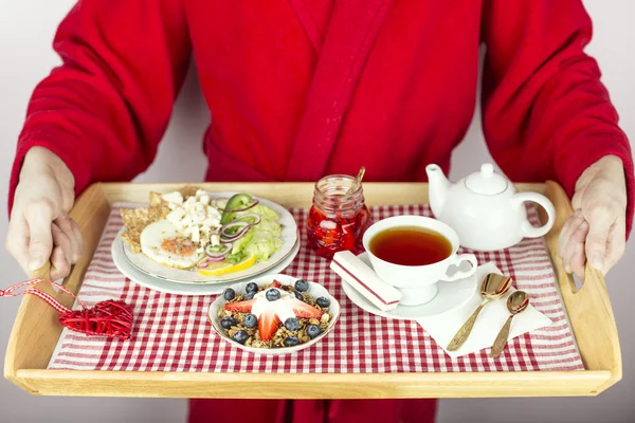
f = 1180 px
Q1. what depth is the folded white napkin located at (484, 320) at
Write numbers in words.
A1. one hundred nine centimetres

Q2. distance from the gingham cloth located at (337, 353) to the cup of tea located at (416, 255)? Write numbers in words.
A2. thirteen centimetres

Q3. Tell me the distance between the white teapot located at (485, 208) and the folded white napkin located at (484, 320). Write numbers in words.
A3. twelve centimetres

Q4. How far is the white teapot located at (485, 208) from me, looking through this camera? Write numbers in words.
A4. one hundred fifteen centimetres

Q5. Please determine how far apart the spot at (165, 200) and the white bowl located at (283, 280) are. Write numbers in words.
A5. seventeen centimetres

